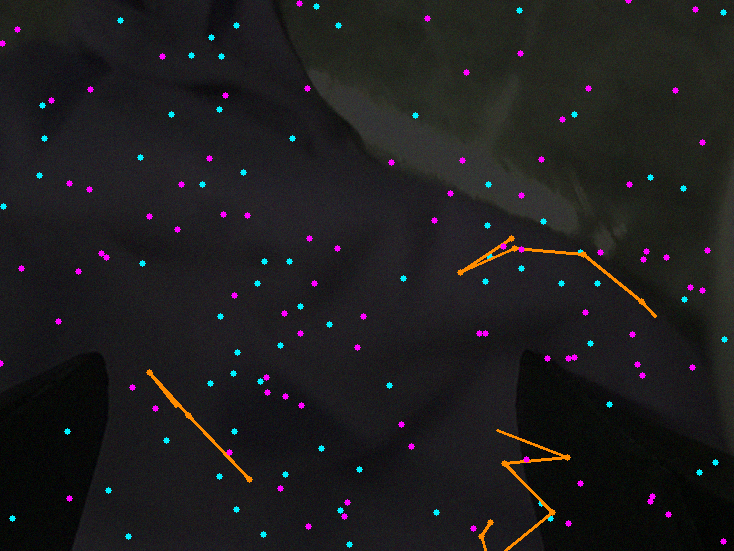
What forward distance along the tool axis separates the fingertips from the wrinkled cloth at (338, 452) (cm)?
0.6 cm.

